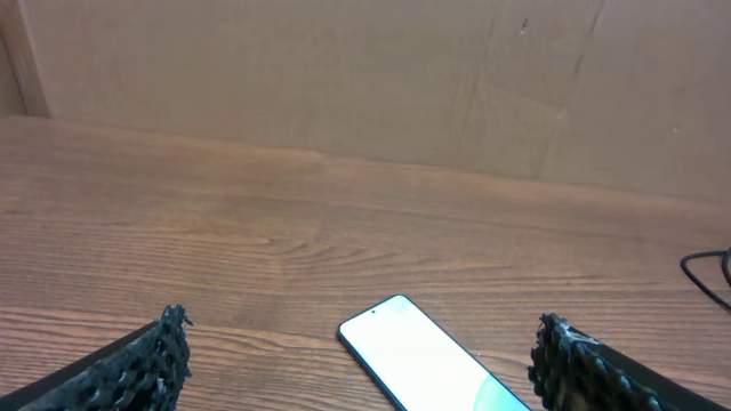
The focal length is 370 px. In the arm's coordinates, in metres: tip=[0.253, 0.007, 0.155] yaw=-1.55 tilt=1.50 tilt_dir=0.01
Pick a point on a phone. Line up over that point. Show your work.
Phone: at (425, 371)
Where the gripper would land: below the image
Gap right in the image ~ 0.067 m
Gap up in the image ~ 0.111 m
Image right, in the arm's axes = (cos(yaw), sin(yaw)) = (cos(-1.55), sin(-1.55)) = (0.021, -1.000)
Image up, in the arm's axes = (-sin(yaw), cos(yaw)) = (1.000, 0.021)
Move = gap right * image right + gap up * image up = 0.067 * (0.021, -1.000) + 0.111 * (1.000, 0.021) = (0.112, -0.065) m
Target = tip + move = (0.253, 0.007) + (0.112, -0.065) = (0.365, -0.058) m
Length of the move = sqrt(0.112**2 + (-0.065)**2) = 0.129 m
Lined up before moving (within 0.02 m)? 0.129 >= 0.02, so no
